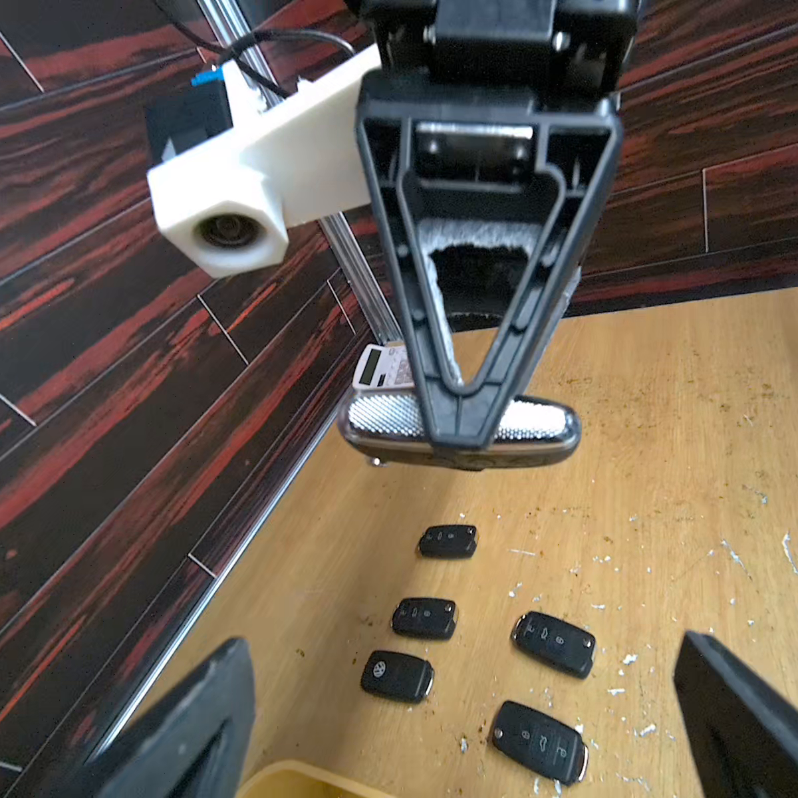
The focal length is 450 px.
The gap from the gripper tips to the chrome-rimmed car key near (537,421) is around 5 cm.
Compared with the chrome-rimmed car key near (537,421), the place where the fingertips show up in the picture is lower.
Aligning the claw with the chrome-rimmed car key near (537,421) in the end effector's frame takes 2 cm to the right and 3 cm up.
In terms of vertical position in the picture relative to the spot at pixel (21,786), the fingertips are further up.
